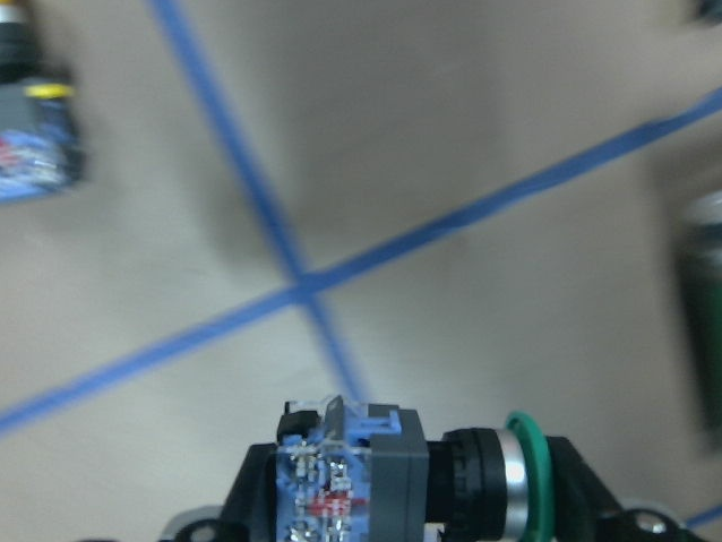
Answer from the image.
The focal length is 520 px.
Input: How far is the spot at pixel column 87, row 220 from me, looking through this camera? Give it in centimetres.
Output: 22.8 centimetres, roughly.
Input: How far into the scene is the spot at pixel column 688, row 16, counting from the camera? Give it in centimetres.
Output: The camera is 22.9 centimetres from the spot at pixel column 688, row 16.
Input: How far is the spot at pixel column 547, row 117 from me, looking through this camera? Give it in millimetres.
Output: Roughly 236 millimetres.
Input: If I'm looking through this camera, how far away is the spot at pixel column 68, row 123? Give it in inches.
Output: 8.4 inches from the camera.
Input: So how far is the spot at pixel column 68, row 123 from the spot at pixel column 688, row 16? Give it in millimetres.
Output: It comes to 269 millimetres.
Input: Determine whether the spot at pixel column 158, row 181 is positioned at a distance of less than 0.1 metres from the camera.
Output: No
